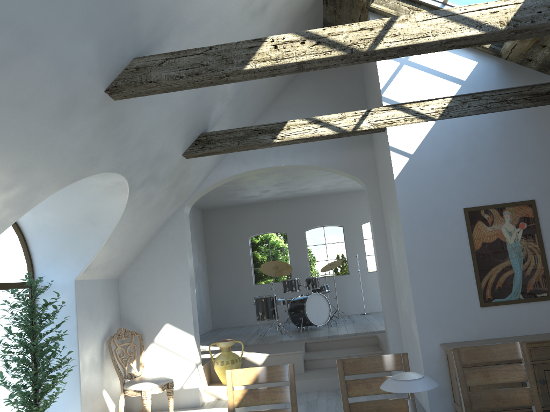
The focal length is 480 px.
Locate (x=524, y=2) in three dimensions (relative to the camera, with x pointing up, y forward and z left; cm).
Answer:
(143, 333, -175)

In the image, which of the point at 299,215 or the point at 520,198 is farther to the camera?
the point at 299,215

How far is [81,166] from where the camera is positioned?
4.03m

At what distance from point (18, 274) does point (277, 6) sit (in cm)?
407

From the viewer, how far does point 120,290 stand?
6.67m

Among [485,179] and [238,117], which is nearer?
[485,179]

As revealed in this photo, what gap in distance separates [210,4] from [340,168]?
3236 mm

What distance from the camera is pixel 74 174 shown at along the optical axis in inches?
158

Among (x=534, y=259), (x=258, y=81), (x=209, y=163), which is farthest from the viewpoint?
(x=209, y=163)

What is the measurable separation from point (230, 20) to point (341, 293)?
8.26m

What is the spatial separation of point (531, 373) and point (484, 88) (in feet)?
11.0

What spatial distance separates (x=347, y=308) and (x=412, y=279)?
6494mm

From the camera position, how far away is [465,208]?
509cm

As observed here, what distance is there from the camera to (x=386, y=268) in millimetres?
6335

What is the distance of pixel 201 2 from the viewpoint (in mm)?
3784

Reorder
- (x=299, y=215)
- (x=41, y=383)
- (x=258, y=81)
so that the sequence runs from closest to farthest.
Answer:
(x=41, y=383) → (x=258, y=81) → (x=299, y=215)

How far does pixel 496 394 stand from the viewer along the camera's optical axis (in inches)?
118

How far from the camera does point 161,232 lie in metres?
6.72

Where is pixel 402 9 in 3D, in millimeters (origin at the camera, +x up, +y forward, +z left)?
(2209, 5360, -1436)

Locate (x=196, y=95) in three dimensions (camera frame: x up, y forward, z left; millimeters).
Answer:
(1116, 4793, 792)

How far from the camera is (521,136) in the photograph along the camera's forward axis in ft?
16.9

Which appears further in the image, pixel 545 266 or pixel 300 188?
pixel 300 188

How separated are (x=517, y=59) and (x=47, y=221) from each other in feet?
18.0
